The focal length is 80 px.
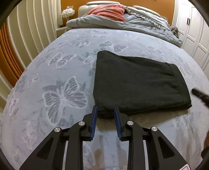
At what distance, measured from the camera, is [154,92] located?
0.588ft

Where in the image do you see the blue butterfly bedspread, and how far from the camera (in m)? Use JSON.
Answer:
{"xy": [62, 73], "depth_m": 0.265}

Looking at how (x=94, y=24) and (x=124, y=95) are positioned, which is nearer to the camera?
(x=124, y=95)

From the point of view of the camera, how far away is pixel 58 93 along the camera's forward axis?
0.697 feet

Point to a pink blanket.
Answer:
(109, 11)

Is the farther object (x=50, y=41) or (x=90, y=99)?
(x=50, y=41)

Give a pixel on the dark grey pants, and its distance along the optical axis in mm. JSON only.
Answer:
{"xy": [138, 83], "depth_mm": 199}

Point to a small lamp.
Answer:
(68, 13)

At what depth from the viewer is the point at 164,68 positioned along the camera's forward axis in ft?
0.766

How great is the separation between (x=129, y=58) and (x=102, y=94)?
0.565 ft

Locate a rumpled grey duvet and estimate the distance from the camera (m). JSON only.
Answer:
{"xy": [130, 24], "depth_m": 0.721}

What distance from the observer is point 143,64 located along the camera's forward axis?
251 mm

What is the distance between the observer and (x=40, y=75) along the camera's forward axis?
0.851 feet

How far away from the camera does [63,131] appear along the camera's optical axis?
0.071 meters

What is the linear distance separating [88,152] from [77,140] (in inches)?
4.63

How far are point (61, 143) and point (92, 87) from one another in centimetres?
18.1

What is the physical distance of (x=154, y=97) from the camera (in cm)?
16.7

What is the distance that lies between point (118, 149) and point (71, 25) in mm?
1225

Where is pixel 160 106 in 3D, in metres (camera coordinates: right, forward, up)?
(0.127, 0.152, -0.044)

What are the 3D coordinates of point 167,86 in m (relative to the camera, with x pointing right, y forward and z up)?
(0.186, 0.192, 0.003)

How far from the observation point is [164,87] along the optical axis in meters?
0.190

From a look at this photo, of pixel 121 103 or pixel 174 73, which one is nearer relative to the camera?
pixel 121 103
